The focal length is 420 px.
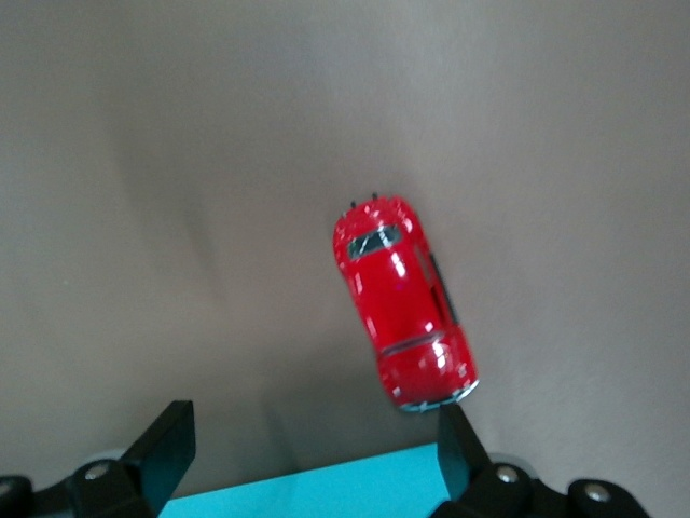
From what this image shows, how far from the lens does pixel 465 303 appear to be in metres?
0.201

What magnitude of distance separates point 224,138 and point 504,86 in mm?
142

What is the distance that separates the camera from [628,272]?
192 millimetres

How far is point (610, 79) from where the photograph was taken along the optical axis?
0.187 m

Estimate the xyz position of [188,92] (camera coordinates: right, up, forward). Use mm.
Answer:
(-84, 89, 219)

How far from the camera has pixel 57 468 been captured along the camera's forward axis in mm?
247

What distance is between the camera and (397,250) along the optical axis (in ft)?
0.602

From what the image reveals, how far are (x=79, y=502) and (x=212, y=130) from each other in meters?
0.177

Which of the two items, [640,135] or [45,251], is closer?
[640,135]

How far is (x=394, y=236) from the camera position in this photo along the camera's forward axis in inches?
7.27

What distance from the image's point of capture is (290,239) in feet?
0.719

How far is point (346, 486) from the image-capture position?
0.676ft

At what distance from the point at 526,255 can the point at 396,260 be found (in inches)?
2.61

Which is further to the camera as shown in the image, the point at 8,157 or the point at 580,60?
the point at 8,157

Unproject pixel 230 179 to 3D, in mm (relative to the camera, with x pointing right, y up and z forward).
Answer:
(-62, 43, 221)

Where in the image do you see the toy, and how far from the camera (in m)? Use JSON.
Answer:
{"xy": [401, 313], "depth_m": 0.183}

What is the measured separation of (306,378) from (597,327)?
0.145 metres
